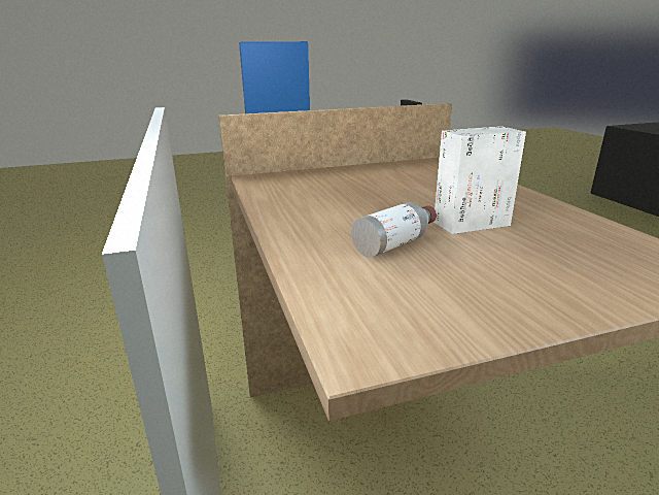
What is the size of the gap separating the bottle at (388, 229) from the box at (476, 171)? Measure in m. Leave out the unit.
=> 0.024
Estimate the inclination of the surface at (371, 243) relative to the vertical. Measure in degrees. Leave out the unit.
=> 0
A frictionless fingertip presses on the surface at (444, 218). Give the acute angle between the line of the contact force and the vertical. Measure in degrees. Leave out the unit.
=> 90
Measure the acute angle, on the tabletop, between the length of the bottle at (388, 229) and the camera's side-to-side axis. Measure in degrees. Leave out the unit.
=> 41
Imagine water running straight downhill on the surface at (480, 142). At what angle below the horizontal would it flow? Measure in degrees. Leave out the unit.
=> 90
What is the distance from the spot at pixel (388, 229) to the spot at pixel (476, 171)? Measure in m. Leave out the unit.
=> 0.192
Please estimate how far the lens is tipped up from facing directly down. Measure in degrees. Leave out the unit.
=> 66
